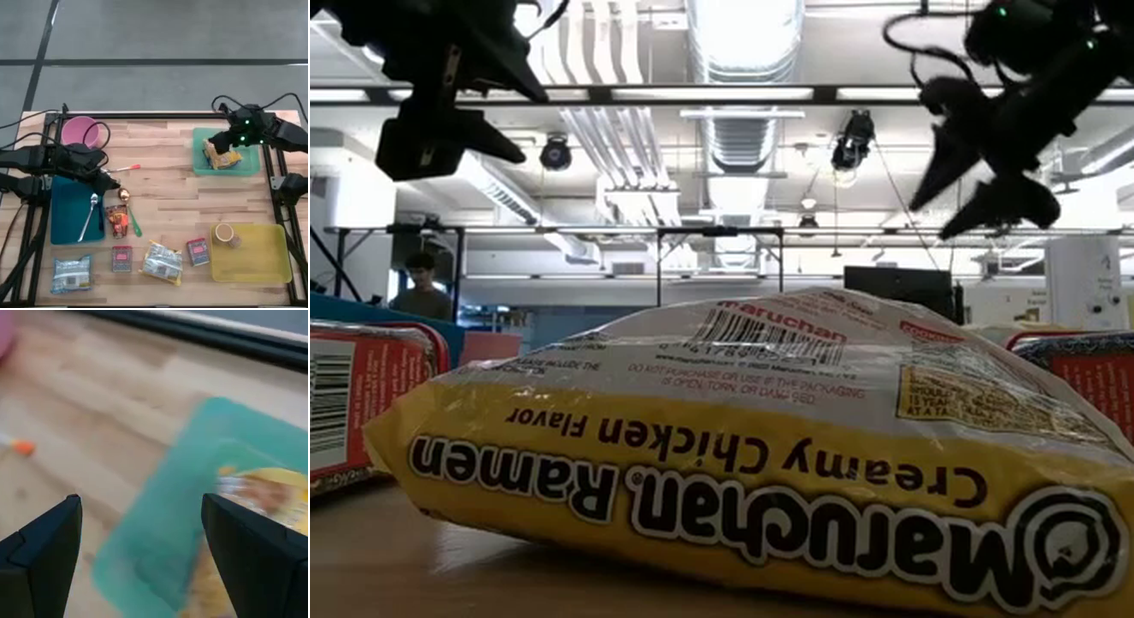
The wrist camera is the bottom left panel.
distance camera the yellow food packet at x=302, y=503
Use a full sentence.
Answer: The range from the camera to the yellow food packet at x=302, y=503 is 0.199 m.
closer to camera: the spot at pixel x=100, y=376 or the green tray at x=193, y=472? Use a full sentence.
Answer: Between the green tray at x=193, y=472 and the spot at pixel x=100, y=376, the nearer to the camera turns out to be the green tray at x=193, y=472.
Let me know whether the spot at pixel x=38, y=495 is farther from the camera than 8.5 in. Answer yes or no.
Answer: Yes.
